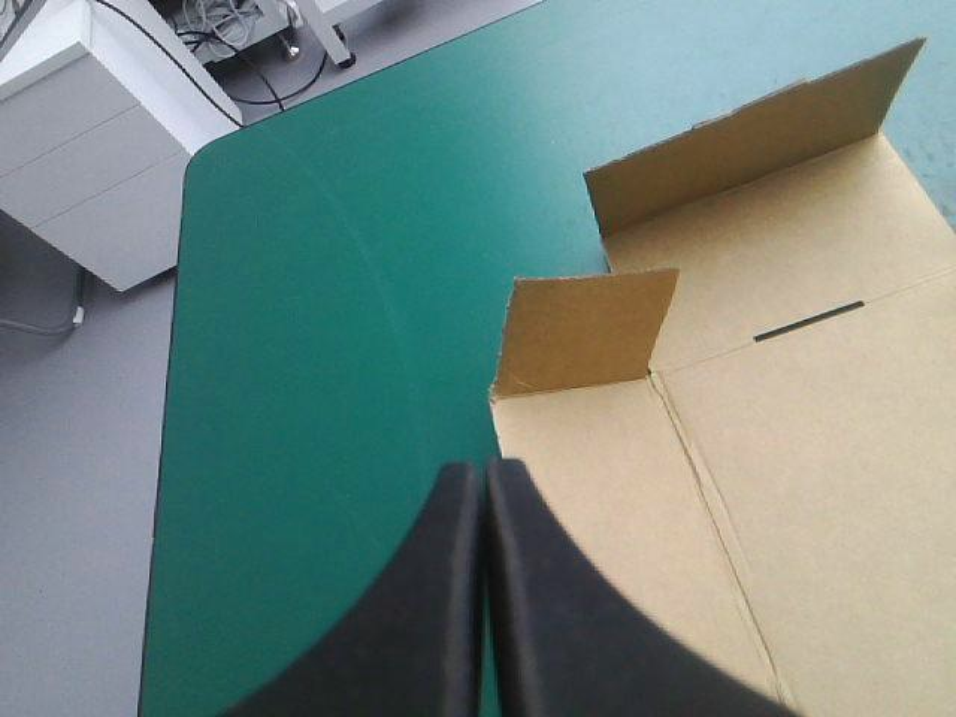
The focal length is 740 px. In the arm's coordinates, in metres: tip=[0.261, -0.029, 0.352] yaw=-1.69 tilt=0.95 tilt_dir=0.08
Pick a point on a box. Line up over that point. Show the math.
Box: pixel (725, 410)
Spot straight below the gripper: (646, 690)
Offset right in the image ≈ 0.063 m
Offset up in the image ≈ 0.135 m
Image right, in the arm's axes = (cos(yaw), sin(yaw)) = (cos(-1.69), sin(-1.69)) = (-0.119, -0.993)
Image up, in the arm's axes = (-sin(yaw), cos(yaw)) = (0.993, -0.119)
Move = offset right × image right + offset up × image up = 0.063 × (-0.119, -0.993) + 0.135 × (0.993, -0.119) = (0.127, -0.079) m
New position = tip + move = (0.261, -0.029) + (0.127, -0.079) = (0.388, -0.108) m
Distance to move = √(0.127² + (-0.079)²) = 0.150 m
Already lined up (within 0.02 m)? 0.150 ≥ 0.02, so no
